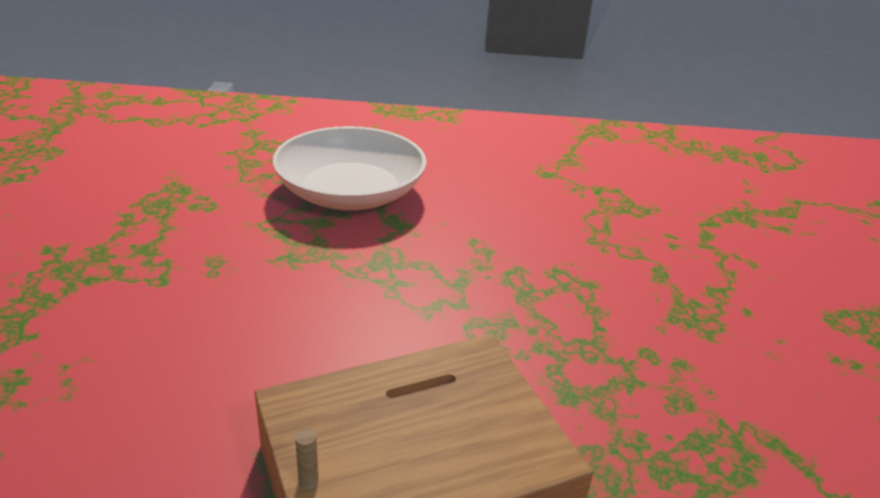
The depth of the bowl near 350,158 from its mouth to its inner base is 24 mm.
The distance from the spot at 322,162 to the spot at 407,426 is 330 mm.
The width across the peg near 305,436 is 9 mm.
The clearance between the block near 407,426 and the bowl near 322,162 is 178 mm.
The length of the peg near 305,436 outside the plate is 27 mm.
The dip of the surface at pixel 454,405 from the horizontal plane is 0°.
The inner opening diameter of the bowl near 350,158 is 115 mm.
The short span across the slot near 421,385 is 6 mm.
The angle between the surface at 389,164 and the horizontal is 37°.
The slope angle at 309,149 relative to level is 51°.
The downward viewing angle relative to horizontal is 33°.
